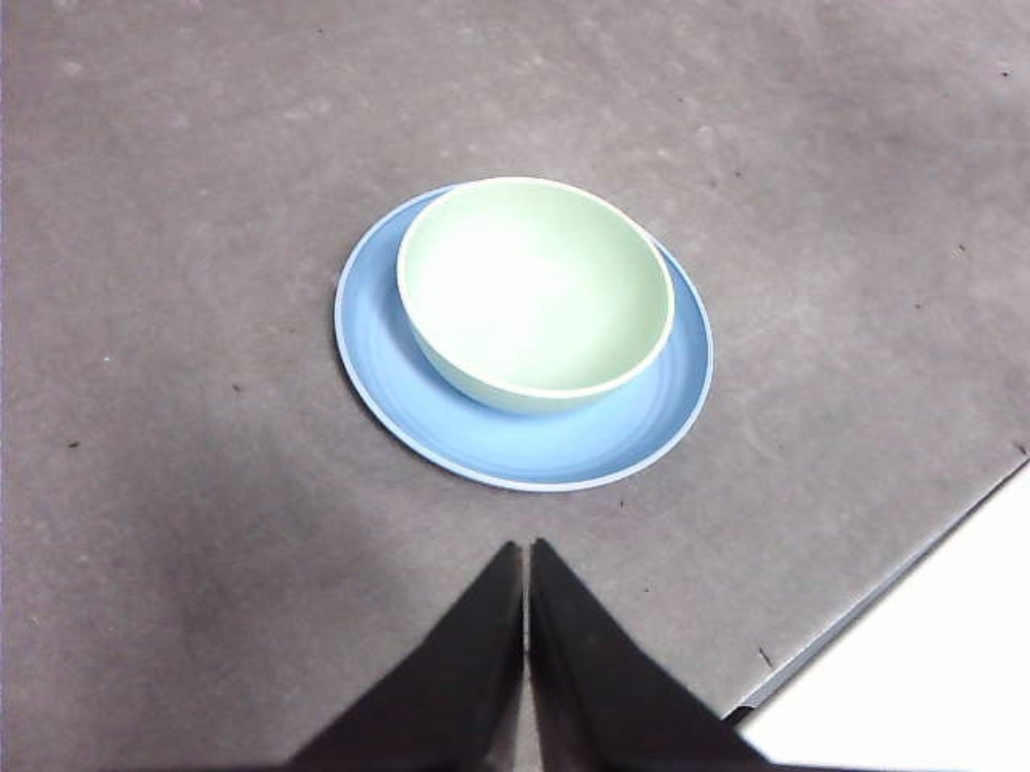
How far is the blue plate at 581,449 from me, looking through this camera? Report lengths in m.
~0.371 m.

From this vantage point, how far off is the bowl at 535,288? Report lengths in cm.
~42.4 cm.

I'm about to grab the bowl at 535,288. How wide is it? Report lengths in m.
~0.136 m.

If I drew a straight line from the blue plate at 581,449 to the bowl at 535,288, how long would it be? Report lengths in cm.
~10.6 cm.

